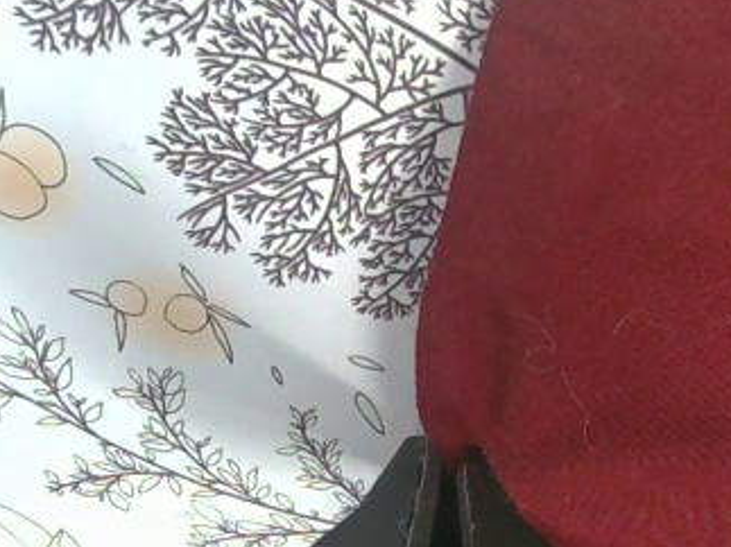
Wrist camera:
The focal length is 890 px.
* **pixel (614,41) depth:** 11 cm
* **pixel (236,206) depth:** 13 cm
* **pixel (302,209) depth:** 13 cm
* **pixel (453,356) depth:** 14 cm
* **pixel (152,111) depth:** 12 cm
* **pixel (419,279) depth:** 13 cm
